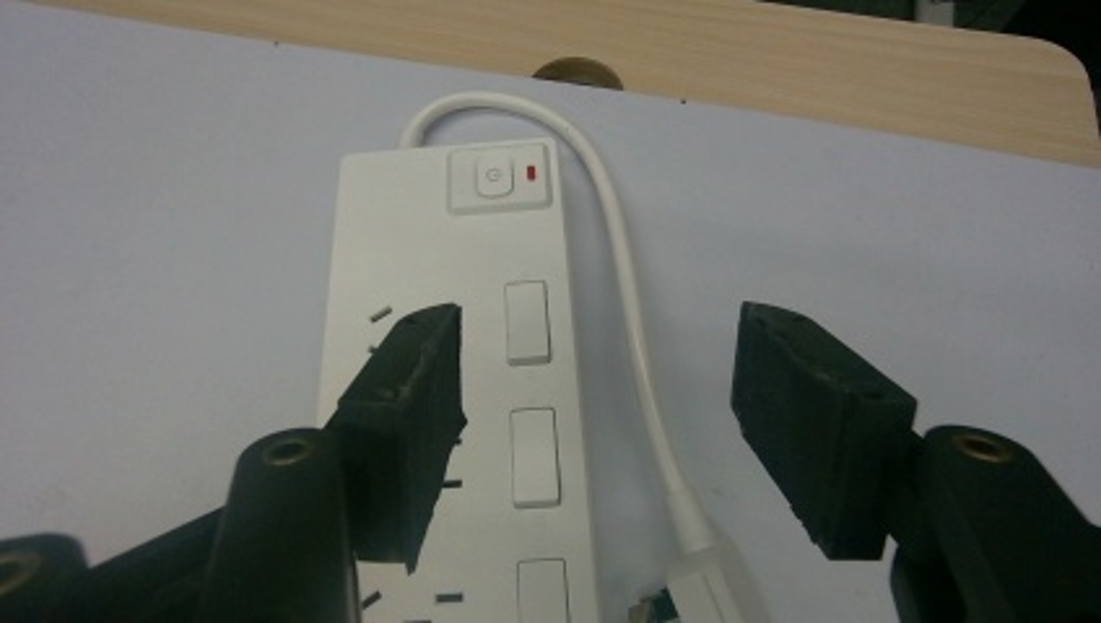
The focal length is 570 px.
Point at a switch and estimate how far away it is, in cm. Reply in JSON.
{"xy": [536, 491], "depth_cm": 16.6}
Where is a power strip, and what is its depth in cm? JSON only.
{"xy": [447, 237], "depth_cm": 20.2}
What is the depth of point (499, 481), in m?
0.169
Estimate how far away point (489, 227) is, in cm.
20.3
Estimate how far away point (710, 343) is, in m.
0.208
